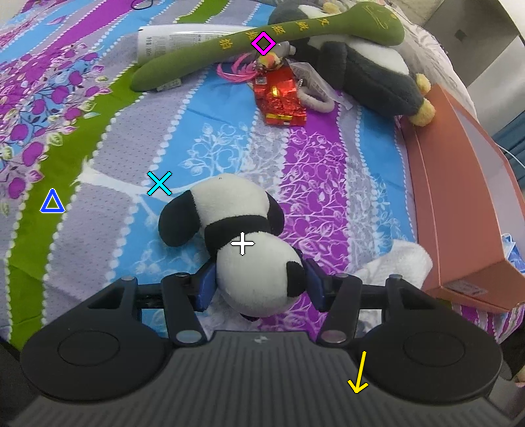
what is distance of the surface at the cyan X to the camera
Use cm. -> 19.7 centimetres
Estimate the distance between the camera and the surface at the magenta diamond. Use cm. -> 26.4 centimetres
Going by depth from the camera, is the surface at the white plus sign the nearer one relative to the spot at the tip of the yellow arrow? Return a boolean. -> False
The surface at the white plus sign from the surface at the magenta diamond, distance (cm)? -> 26.3 centimetres
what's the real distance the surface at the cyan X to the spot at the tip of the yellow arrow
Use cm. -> 20.0 centimetres
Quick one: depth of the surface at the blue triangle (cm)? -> 15.1 centimetres
